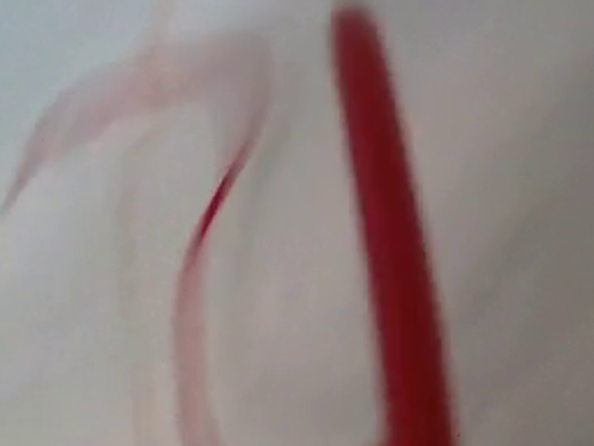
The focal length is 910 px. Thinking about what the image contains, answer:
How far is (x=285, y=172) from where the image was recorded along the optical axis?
6.01 inches

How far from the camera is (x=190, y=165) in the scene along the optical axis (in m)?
0.165

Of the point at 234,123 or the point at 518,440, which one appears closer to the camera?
the point at 518,440

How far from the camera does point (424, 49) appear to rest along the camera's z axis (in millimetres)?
142

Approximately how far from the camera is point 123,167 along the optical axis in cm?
17.5

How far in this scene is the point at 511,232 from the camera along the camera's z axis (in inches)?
5.00

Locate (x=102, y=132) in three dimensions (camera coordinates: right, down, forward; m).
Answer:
(-0.037, -0.017, 0.180)

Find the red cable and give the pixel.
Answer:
(412,347)

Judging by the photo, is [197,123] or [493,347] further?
[197,123]

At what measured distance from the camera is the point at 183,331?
0.521ft

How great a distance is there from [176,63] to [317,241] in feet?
0.157

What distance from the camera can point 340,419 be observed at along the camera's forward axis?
5.41 inches

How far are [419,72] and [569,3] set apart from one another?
0.96 inches

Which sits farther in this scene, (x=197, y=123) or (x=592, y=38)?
(x=197, y=123)

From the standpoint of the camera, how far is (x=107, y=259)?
0.173 meters

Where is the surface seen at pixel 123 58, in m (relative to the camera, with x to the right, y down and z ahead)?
(-0.032, -0.031, 0.181)

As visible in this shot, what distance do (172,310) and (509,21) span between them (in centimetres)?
7.4
